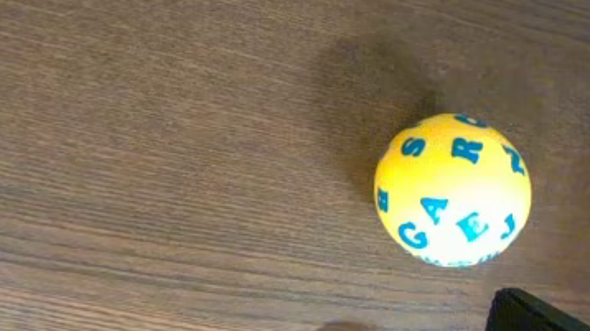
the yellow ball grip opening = 6.1 cm.
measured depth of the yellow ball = 21.1 cm.
